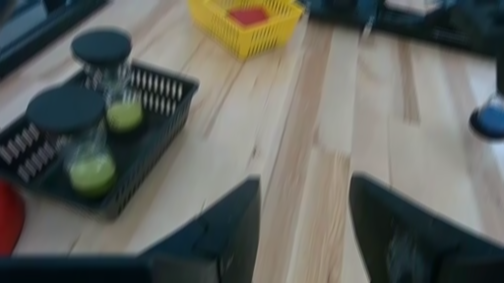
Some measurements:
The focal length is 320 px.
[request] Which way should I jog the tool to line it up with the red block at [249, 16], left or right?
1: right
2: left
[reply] 2
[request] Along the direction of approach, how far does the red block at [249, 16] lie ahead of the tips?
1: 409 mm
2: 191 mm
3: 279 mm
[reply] 1
